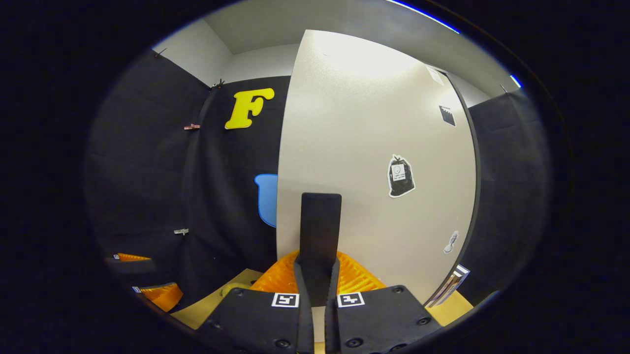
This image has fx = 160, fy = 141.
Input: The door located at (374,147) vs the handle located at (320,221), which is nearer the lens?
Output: the handle
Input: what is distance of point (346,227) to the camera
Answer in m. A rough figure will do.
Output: 0.14 meters
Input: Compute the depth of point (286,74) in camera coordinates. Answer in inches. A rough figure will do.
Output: 31 inches
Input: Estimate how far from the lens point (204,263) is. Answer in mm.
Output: 707 millimeters
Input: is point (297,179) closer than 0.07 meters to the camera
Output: no
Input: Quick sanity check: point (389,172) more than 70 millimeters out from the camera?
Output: yes
